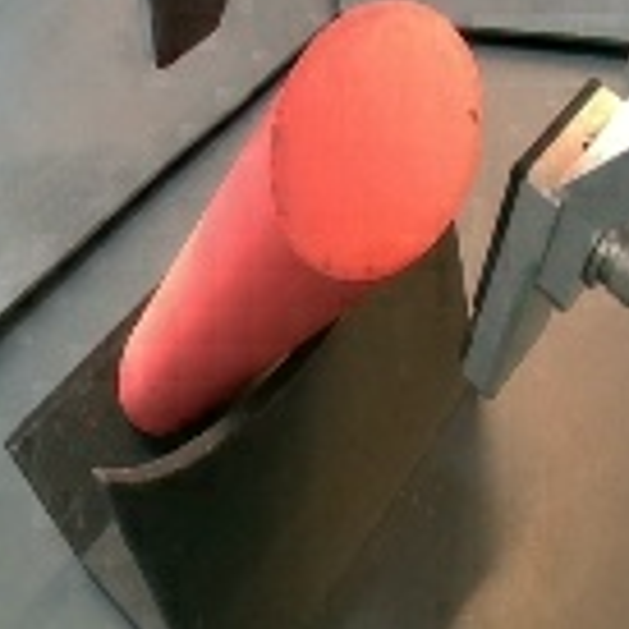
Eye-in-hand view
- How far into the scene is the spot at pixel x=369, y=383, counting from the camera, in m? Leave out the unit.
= 0.20
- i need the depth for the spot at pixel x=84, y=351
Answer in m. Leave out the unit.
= 0.33
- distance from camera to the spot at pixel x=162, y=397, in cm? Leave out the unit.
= 22
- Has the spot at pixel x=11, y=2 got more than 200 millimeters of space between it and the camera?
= yes
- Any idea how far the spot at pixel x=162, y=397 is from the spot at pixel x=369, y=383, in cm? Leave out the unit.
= 6
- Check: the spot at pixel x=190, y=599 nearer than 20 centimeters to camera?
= yes
